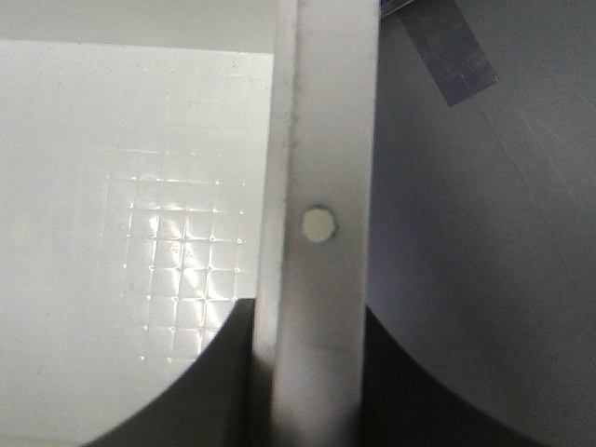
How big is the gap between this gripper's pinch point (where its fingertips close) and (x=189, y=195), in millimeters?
208

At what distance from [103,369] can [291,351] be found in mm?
256

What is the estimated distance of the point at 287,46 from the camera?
0.09 meters

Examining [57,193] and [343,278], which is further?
[57,193]

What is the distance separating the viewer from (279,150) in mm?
83

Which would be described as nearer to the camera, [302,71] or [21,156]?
[302,71]

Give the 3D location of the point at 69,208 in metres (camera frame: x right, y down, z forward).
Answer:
(-0.156, -0.001, 0.318)

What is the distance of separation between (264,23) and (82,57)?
0.13 metres

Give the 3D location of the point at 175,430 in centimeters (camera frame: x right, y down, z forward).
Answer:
(-1.8, 3.2, 6.8)

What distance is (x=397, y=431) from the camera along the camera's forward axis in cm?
6.7

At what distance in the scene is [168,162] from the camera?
0.31 meters

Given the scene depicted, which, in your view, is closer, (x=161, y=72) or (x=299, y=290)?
(x=299, y=290)

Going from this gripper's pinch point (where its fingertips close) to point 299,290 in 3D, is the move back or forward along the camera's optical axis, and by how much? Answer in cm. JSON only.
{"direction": "back", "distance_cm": 4.1}

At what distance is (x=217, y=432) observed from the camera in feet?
0.22

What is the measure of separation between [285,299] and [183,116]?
0.859 ft

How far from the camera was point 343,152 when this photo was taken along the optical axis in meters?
0.08

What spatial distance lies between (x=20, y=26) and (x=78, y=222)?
0.16 m

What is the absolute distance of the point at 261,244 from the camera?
0.08m

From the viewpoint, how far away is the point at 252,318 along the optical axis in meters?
0.10

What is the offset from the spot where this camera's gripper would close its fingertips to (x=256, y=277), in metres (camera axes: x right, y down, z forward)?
(-0.028, 0.014, 0.180)

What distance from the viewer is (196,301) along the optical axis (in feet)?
0.97

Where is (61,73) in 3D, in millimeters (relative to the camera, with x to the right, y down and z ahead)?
(-167, -96, 329)

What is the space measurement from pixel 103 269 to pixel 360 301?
0.27 meters

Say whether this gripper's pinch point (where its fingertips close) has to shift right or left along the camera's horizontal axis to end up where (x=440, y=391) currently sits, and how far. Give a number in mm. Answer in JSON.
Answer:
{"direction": "right", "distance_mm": 24}

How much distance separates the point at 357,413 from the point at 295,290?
0.073 feet
